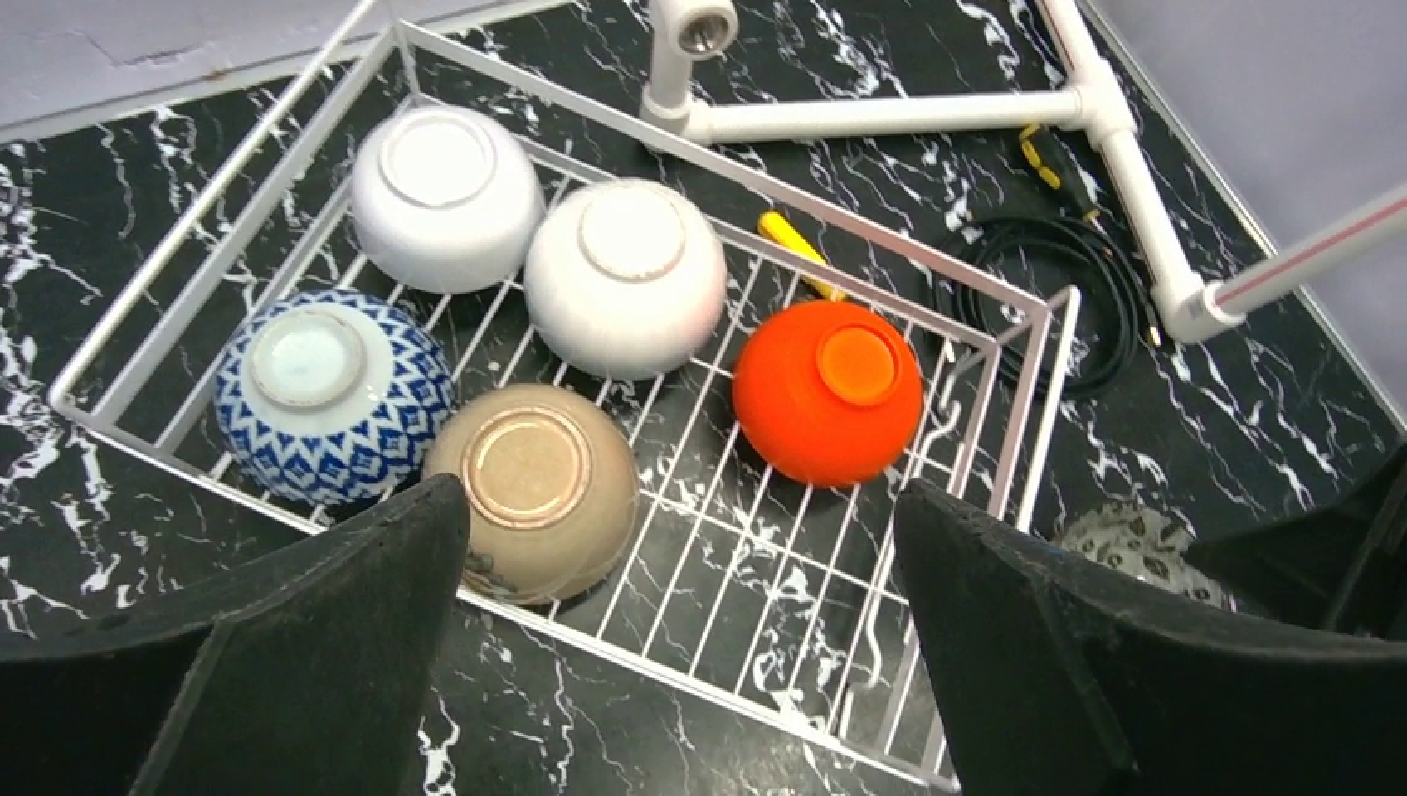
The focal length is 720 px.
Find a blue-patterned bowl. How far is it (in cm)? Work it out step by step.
Location: (334, 388)
Edges: (273, 493), (384, 302)
Apparent size = √((384 - 273)² + (493 - 302)²) = 221 px
Actual size ≈ 10.8 cm
Depth = focal length × actual size / apparent size = 720 × 10.8 / 221 = 35.2 cm
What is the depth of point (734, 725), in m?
0.408
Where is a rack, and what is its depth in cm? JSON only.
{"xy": [749, 609], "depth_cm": 43.0}
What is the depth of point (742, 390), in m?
0.406
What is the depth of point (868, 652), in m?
0.433
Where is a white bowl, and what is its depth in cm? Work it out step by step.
Location: (447, 189)
Edges: (352, 199), (543, 199)
Apparent size = 543 - 352 = 191 px
Actual size ≈ 10.1 cm
Depth = focal length × actual size / apparent size = 720 × 10.1 / 191 = 38.1 cm
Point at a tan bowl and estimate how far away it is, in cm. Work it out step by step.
Location: (535, 448)
Edges: (501, 388), (575, 594)
Apparent size = √((575 - 501)² + (594 - 388)²) = 219 px
Actual size ≈ 10.7 cm
Depth = focal length × actual size / apparent size = 720 × 10.7 / 219 = 35.2 cm
